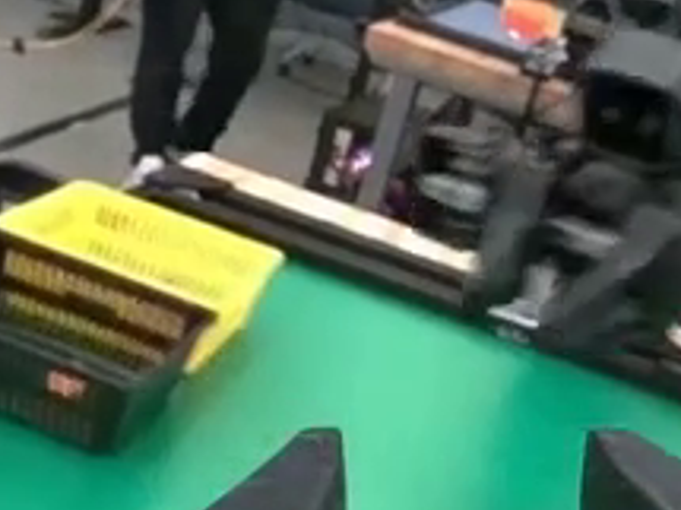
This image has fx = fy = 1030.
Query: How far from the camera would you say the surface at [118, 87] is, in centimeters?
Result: 398.0 centimetres
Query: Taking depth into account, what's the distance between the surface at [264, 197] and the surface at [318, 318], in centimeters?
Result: 19.0 centimetres
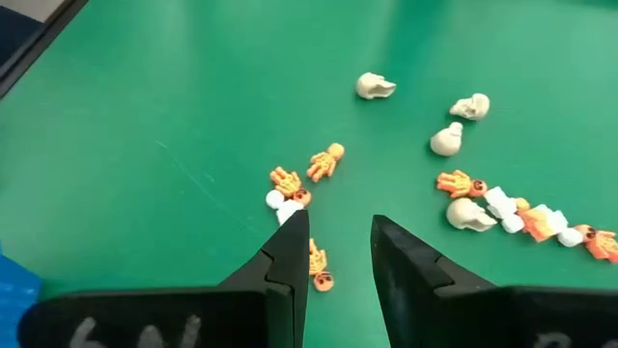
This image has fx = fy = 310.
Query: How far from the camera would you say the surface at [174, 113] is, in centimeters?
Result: 26.5 centimetres
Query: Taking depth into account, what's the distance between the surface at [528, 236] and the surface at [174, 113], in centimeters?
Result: 29.8 centimetres
